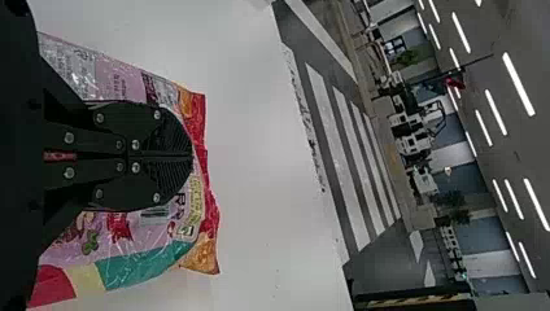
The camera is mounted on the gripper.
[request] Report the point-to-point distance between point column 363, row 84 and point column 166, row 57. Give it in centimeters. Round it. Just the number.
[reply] 673
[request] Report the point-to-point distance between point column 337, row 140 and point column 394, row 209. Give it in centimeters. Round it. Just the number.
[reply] 268
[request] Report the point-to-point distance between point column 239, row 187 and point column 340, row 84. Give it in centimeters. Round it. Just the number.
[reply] 469
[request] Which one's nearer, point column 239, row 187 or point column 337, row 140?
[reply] point column 239, row 187
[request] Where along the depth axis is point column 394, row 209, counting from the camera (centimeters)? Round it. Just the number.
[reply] 541
